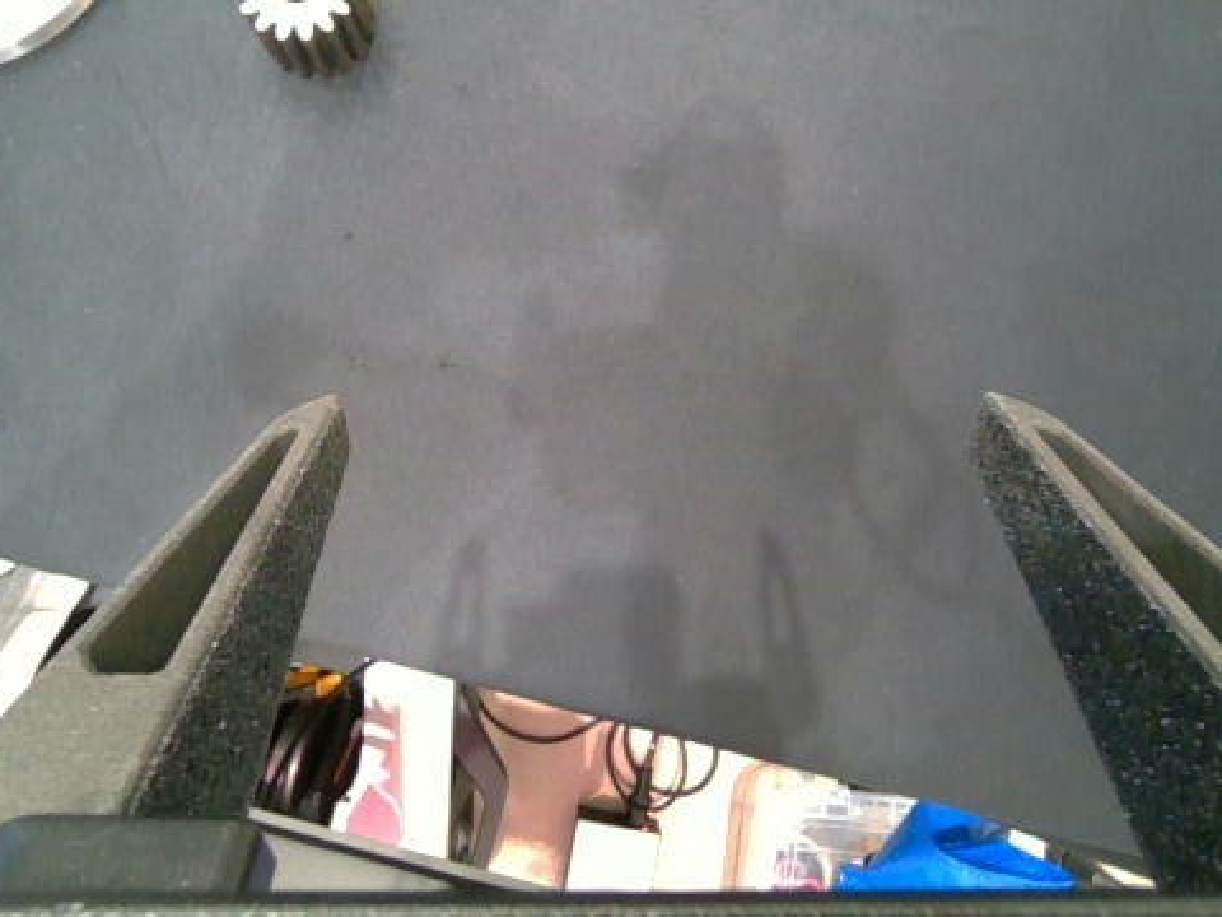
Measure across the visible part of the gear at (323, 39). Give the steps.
Real size ≈ 3.8 cm
Edge pixels: (260, 39), (372, 39)
Apparent size = 372 − 260 = 112 px
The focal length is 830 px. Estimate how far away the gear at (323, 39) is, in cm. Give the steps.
Distance = focal length × real size ÷ apparent size = 830 × 3.8 ÷ 112 = 28.2 cm
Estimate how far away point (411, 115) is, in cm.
30.1
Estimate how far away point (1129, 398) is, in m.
0.289
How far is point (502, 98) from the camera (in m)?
0.301
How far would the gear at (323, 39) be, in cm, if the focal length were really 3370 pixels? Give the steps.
Distance = focal length × real size ÷ apparent size = 3370 × 3.8 ÷ 112 = 114.3 cm
